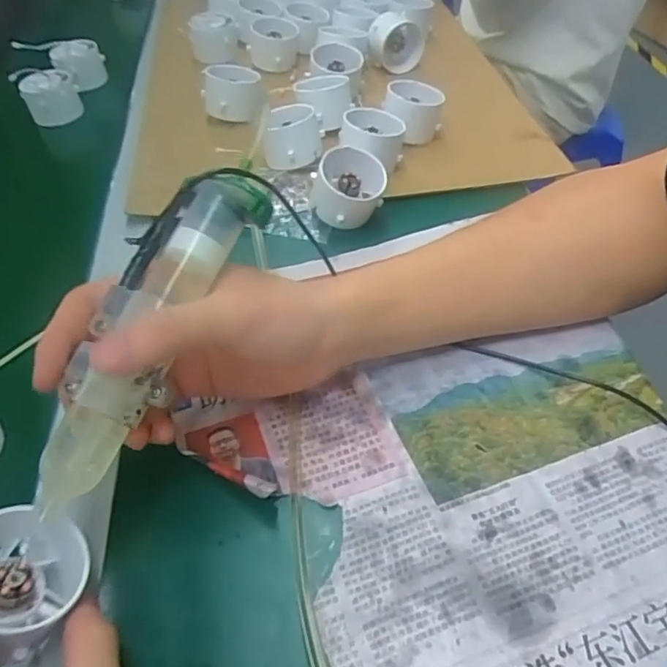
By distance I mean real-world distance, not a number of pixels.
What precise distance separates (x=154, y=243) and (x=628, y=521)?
260 mm

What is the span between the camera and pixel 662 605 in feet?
0.835

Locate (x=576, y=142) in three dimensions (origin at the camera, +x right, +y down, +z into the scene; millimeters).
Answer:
(438, -345, 1056)

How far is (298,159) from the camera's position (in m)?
0.479

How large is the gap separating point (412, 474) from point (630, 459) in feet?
0.370

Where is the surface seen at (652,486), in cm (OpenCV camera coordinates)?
(15.9, 7.6, 29.2)

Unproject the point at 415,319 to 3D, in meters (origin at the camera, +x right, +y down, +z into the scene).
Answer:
(0.044, -0.007, 0.320)

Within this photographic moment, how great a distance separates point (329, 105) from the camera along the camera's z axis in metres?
0.506

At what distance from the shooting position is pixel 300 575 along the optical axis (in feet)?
0.882

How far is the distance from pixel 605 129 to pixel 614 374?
0.889 meters

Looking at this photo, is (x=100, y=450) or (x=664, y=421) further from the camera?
(x=664, y=421)

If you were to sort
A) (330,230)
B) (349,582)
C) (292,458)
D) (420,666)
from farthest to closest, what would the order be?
(330,230) > (292,458) > (349,582) > (420,666)

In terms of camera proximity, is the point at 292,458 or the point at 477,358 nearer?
the point at 292,458

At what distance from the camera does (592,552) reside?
0.891 ft

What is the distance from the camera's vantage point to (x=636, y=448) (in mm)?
308

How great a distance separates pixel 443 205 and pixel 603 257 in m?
0.154

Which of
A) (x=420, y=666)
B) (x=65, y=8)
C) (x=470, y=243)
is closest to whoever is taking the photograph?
(x=420, y=666)

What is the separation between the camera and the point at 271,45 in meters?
0.607

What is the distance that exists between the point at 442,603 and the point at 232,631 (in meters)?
0.092

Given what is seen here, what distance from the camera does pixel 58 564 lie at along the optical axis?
0.264 meters

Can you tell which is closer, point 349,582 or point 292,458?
point 349,582

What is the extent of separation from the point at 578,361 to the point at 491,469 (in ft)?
0.316

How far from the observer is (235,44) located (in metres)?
0.661
